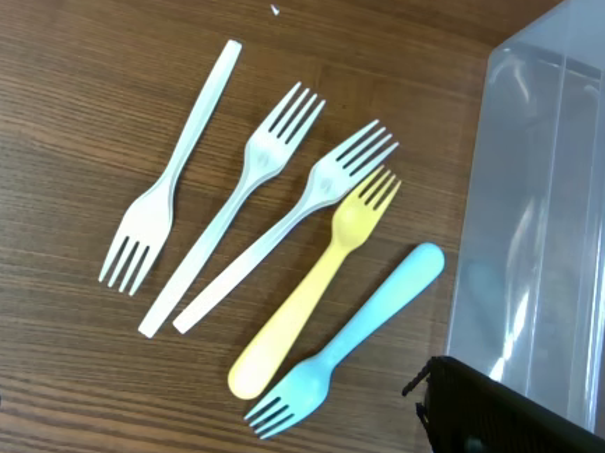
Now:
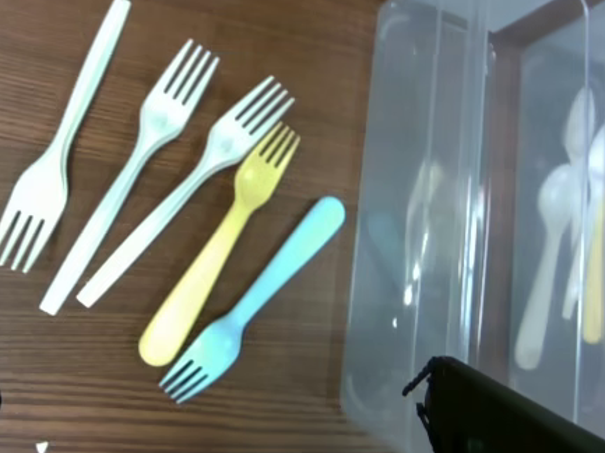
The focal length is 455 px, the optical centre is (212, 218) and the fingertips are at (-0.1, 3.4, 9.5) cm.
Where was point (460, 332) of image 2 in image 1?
[584, 405]
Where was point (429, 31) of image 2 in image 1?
[550, 79]
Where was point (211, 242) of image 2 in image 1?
[306, 280]
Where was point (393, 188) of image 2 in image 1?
[498, 238]
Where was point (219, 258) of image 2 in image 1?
[312, 296]
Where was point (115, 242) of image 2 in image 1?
[212, 273]
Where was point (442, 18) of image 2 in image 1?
[566, 67]
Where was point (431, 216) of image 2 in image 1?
[543, 271]
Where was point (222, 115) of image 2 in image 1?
[324, 155]
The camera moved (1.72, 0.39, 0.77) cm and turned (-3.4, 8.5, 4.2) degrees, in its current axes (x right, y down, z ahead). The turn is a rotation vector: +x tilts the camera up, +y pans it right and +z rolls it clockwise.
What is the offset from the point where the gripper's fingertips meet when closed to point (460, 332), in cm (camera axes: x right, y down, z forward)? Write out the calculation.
Same point in image 1: (584, 405)
Lens distortion: small, but the parallax is too slight for a reliable depth
Estimated depth ≈ 21.1 cm
Right of the camera = (x − centre x) × depth ÷ focal length = (460 − 212) × 21.1 ÷ 455 = 11.5 cm
Down from the camera = (y − centre y) × depth ÷ focal length = (332 − 218) × 21.1 ÷ 455 = 5.3 cm
From the fingertips = (right, down, depth) − fingertips = (11.5, 5.3, 21.1) − (-0.1, 3.4, 9.5) = (11.6, 1.9, 11.6) cm
Would the fingertips close on that exact spot? no
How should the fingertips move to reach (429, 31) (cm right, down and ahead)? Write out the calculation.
Same point in image 1: (550, 79)
Lens distortion: small, but the parallax is too slight for a reliable depth
Estimated depth ≈ 26.9 cm
Right of the camera ≈ 13.0 cm
Down from the camera ≈ -11.1 cm
From the fingertips = (right, down, depth) − fingertips = (13.0, -11.1, 26.9) − (-0.1, 3.4, 9.5) = (13.1, -14.5, 17.4) cm
Would the fingertips close on that exact spot? no
